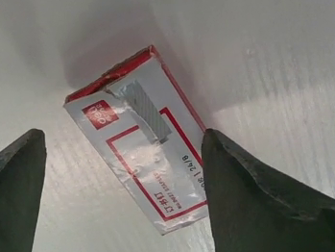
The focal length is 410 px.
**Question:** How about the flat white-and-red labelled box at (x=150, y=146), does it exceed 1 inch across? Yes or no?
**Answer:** Yes.

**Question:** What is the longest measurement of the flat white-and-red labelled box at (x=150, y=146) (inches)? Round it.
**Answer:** 3 inches.

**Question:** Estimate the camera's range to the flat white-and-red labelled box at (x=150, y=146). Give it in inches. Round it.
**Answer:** 6 inches.

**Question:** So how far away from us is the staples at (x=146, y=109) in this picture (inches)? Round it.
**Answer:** 6 inches.

